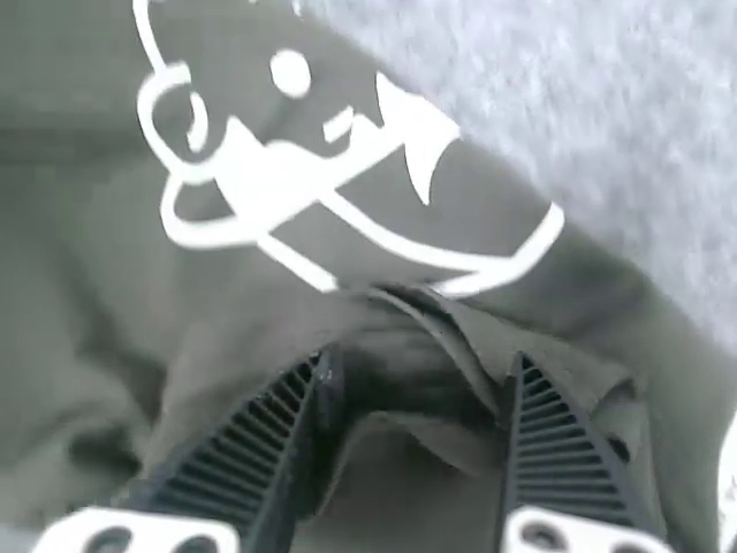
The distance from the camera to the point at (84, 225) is 5.2 in.
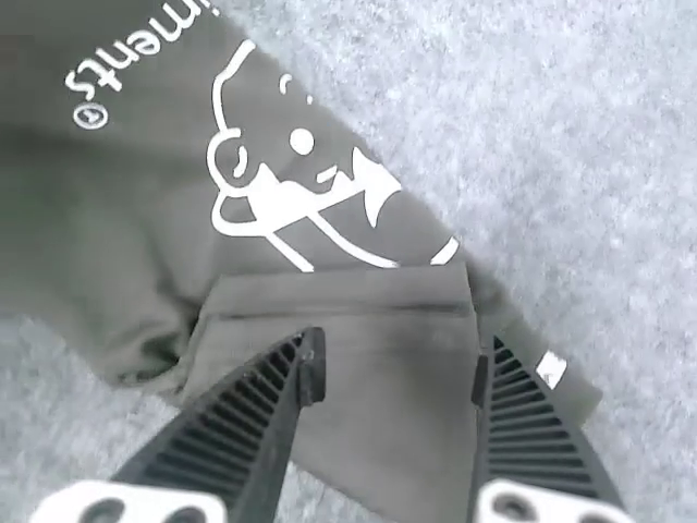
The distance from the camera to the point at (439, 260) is 8.9 in.
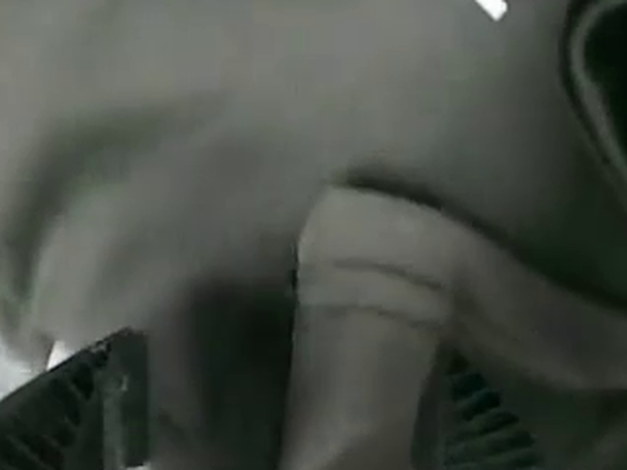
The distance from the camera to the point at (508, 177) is 6.2 in.
